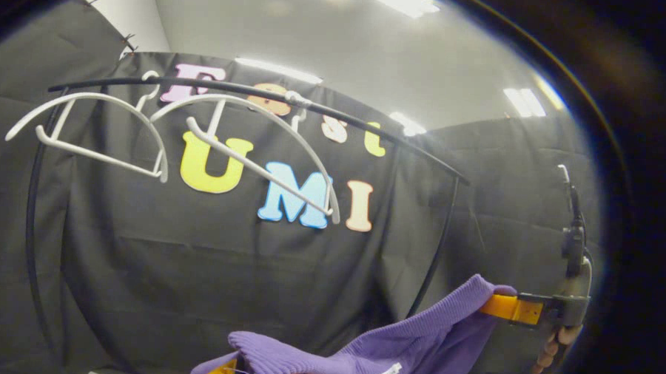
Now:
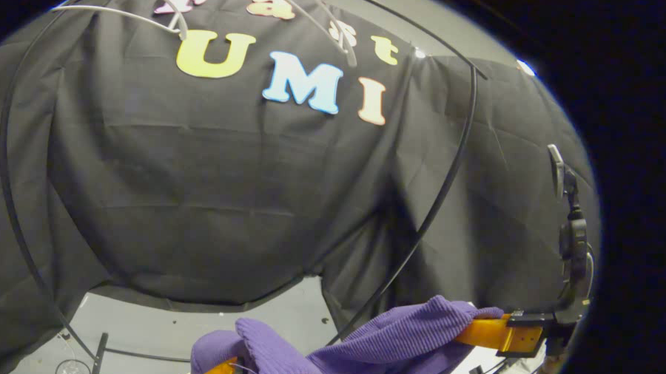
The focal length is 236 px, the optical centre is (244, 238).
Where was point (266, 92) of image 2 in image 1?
[261, 212]
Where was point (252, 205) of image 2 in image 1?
[246, 317]
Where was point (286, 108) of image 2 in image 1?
[279, 226]
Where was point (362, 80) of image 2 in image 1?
[350, 184]
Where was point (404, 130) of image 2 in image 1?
[389, 231]
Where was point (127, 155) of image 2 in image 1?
[135, 266]
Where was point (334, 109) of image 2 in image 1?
[323, 223]
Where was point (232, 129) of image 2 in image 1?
[230, 249]
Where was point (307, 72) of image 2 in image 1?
[299, 184]
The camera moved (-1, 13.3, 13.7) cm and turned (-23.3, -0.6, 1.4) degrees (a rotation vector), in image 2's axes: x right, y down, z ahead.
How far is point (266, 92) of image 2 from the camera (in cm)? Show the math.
Same point in image 1: (261, 212)
Lens distortion: too large to triangulate
Depth by eye ≈ 80.2 cm
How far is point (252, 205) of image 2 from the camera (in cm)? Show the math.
Same point in image 1: (246, 317)
Lens distortion: too large to triangulate
Depth by eye ≈ 101.9 cm
